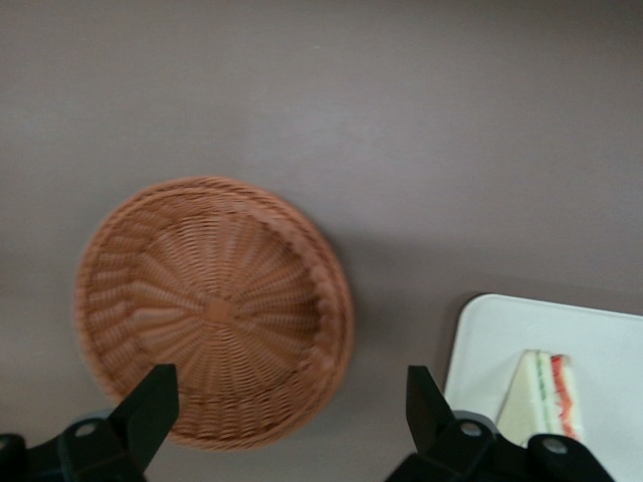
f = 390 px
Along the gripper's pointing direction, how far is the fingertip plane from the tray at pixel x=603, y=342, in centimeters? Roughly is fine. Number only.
25
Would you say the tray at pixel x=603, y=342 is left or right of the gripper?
right
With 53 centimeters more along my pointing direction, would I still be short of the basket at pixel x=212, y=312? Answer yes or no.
no
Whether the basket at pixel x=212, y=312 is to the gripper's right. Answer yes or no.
no
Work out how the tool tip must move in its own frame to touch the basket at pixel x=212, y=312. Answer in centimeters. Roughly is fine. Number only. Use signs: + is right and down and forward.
-11, 7, 27
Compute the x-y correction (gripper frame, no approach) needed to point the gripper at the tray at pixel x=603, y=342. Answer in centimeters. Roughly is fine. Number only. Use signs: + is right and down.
32, 10
